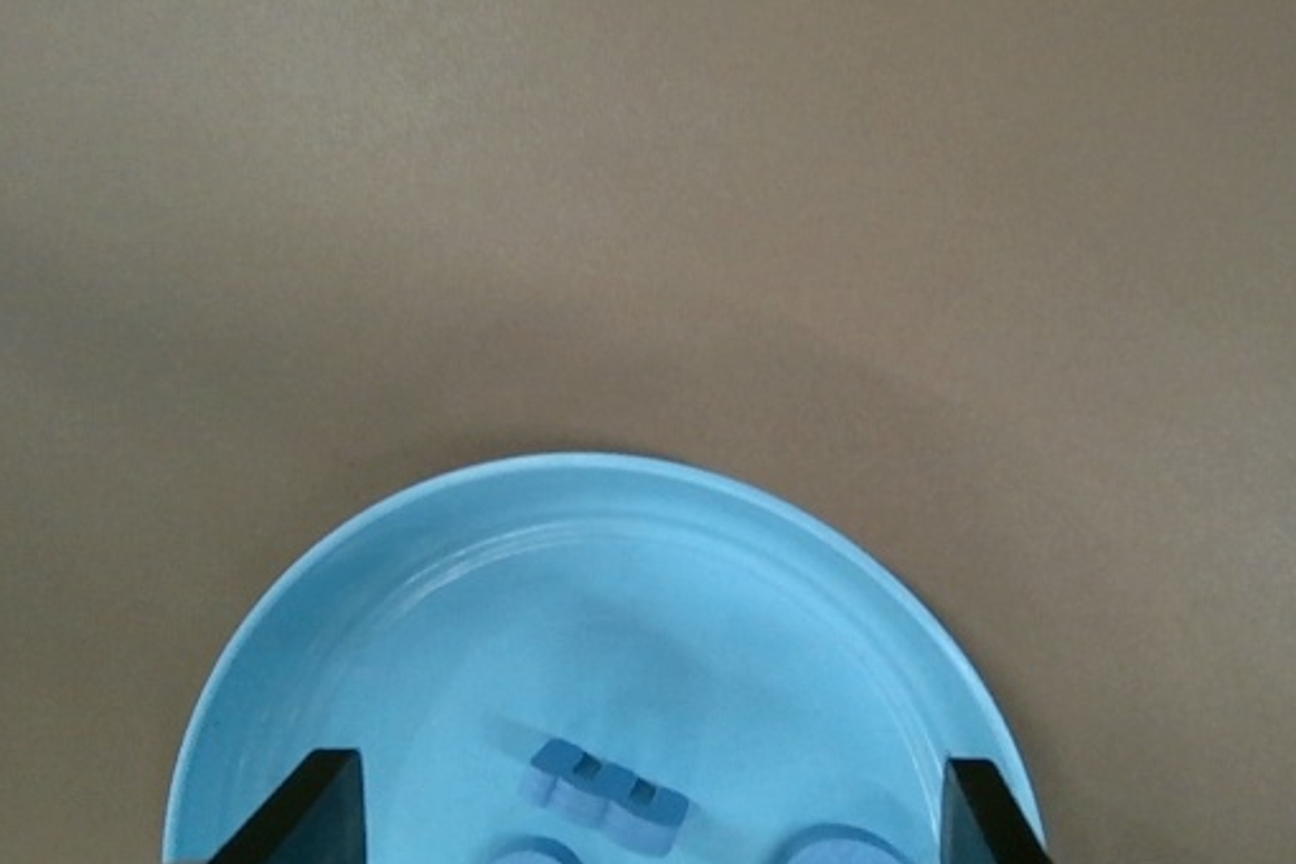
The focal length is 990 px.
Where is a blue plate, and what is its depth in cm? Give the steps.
Location: (649, 613)
Opposite edges: (184, 743), (1012, 743)
Span in the image = 1012 − 184 = 828 px
Real span ≈ 18.2 cm
Depth = focal length × real span / span in the image = 990 × 18.2 / 828 = 21.8 cm
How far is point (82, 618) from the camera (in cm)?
25.4
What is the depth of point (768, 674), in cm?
22.9
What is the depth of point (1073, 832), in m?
0.225
